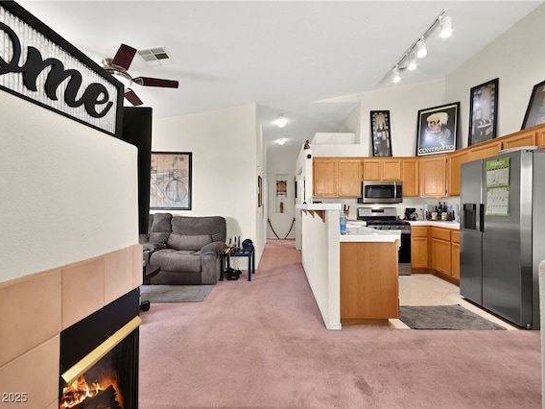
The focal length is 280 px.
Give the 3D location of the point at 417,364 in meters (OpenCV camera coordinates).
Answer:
(1.04, 1.14, 1.96)

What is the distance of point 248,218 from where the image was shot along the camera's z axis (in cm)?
479

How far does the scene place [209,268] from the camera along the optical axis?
3.98 metres

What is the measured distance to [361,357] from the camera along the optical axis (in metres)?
2.06

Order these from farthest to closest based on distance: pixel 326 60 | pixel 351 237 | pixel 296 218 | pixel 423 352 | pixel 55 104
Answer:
pixel 296 218 > pixel 326 60 > pixel 351 237 > pixel 423 352 > pixel 55 104

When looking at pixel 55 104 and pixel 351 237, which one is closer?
pixel 55 104

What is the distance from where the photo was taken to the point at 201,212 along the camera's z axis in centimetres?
485

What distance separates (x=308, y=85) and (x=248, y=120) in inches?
45.0

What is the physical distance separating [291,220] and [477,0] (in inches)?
284

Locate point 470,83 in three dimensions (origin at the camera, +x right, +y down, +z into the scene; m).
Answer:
(3.17, -1.94, 4.34)

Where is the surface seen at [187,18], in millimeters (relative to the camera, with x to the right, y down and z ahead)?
(-759, -1665, 2513)

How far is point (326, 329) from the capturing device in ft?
8.32

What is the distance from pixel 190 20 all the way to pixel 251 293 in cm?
307

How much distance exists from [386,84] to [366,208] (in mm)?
2256

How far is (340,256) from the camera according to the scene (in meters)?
2.70

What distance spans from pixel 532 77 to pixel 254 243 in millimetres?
4394

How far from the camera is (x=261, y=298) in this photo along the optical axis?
3437mm

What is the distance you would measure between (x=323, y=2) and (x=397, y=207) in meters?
3.79

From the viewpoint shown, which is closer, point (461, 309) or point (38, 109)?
point (38, 109)

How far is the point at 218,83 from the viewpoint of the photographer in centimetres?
382

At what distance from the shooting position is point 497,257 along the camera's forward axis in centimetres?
275

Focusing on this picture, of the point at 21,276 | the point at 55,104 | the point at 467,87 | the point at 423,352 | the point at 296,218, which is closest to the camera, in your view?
the point at 21,276
